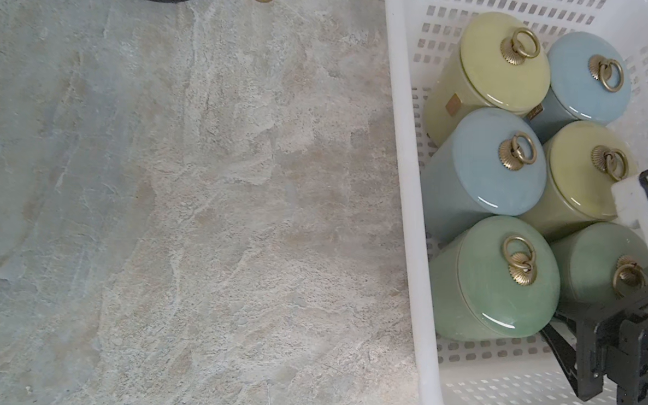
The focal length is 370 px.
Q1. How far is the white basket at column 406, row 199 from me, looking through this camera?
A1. 9 inches

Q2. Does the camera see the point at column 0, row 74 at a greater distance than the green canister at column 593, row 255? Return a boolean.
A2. true

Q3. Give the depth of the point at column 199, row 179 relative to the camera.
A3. 13 inches

